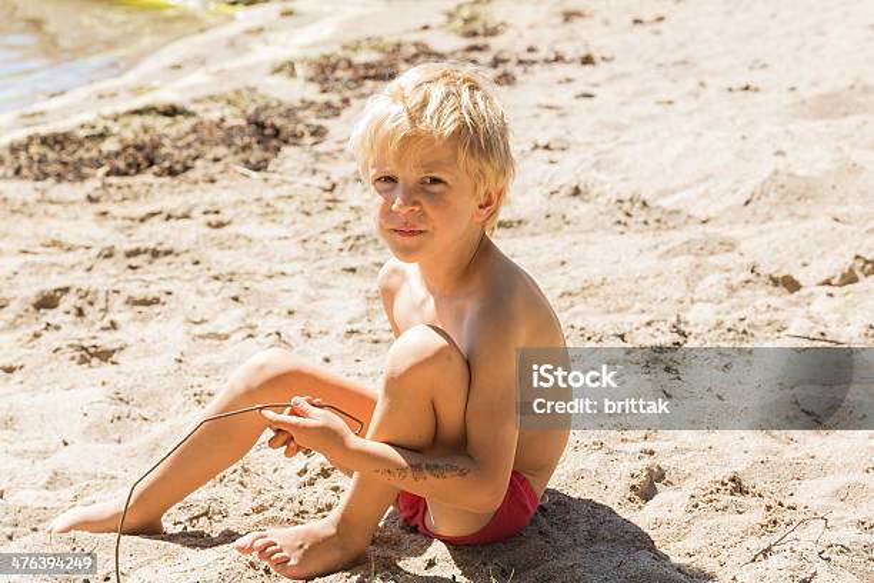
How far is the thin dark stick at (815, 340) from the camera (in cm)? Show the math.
Endpoints: (784, 335), (847, 344)
Actual span ≈ 19.6 cm
Apparent span = √((847 − 784)² + (344 − 335)²) = 64 px
Focal length ≈ 1140 px
Depth = focal length × actual span ÷ apparent span = 1140 × 19.6 ÷ 64 = 349.1 cm
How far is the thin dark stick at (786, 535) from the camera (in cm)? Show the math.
Endpoints: (743, 563), (828, 522)
Actual span ≈ 21.3 cm
Apparent span = √((828 − 743)² + (563 − 522)²) = 94 px
Depth = focal length × actual span ÷ apparent span = 1140 × 21.3 ÷ 94 = 258.3 cm
